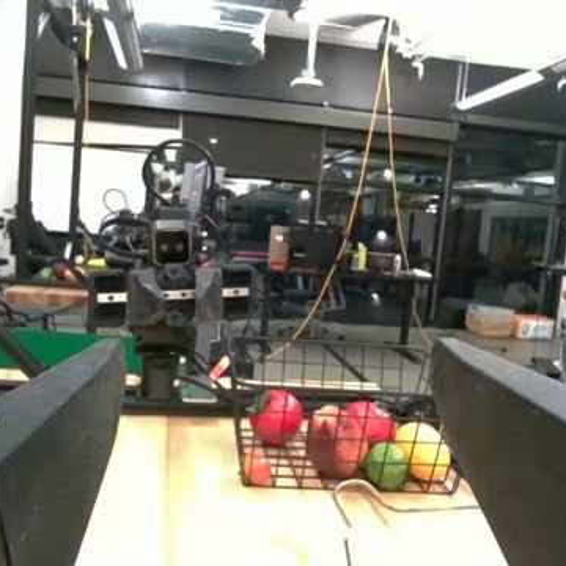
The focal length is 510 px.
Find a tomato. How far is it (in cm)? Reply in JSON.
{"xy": [279, 417], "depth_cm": 64.1}
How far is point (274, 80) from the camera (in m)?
4.68
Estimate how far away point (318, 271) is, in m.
4.14
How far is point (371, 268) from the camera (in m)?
4.41
